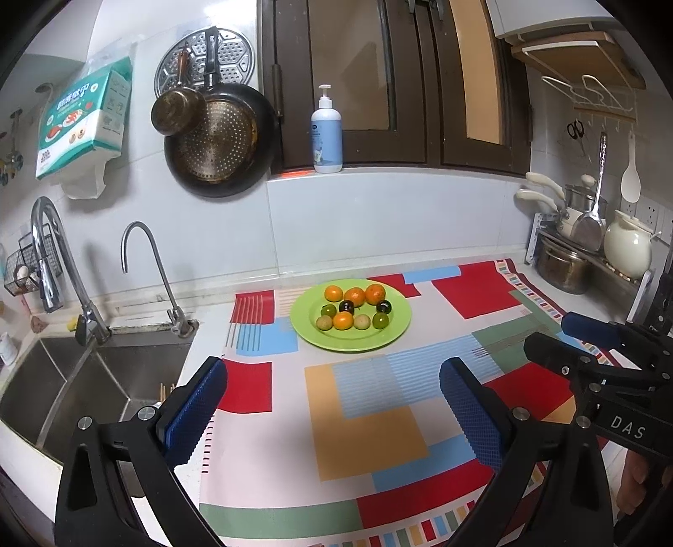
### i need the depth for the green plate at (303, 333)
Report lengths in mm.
418mm

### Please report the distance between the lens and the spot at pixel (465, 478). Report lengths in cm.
19.6cm

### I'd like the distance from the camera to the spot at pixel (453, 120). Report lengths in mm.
490mm

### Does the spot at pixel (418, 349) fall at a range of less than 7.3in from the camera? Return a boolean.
false

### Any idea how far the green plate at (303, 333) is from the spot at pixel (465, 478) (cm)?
32.3cm

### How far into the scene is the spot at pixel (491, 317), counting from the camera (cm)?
43.9cm

